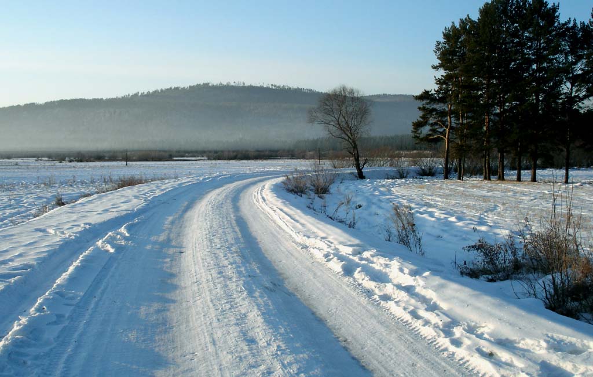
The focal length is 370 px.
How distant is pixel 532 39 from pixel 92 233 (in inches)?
1245

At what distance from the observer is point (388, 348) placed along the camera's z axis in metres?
3.75

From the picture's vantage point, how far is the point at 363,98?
38500 mm

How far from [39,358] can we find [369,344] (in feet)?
10.5

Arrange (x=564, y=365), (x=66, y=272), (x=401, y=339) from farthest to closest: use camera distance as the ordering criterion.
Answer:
(x=66, y=272) → (x=401, y=339) → (x=564, y=365)

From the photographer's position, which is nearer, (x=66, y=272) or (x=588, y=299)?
(x=588, y=299)

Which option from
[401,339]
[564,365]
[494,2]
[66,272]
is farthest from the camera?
[494,2]

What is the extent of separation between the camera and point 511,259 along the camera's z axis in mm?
7039

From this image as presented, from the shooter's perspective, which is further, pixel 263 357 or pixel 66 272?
pixel 66 272

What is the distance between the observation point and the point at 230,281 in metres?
5.65

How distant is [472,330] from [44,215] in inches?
520

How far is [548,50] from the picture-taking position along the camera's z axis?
2664cm

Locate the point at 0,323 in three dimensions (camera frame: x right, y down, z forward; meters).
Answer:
(-3.39, 1.55, 4.23)

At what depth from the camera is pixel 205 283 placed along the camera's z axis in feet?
18.4

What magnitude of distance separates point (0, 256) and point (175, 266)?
3.34 metres

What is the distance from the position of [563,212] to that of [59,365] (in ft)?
52.0

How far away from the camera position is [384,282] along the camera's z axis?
555cm

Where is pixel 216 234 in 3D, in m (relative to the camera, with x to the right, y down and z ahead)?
(-1.96, 1.12, 9.05)

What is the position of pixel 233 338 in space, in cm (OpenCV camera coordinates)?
(-67, 159, 391)

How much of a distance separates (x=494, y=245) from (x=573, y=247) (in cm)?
261

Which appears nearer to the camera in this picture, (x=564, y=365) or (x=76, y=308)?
(x=564, y=365)

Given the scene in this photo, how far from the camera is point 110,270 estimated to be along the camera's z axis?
629 centimetres

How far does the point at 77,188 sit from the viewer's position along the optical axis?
26484mm
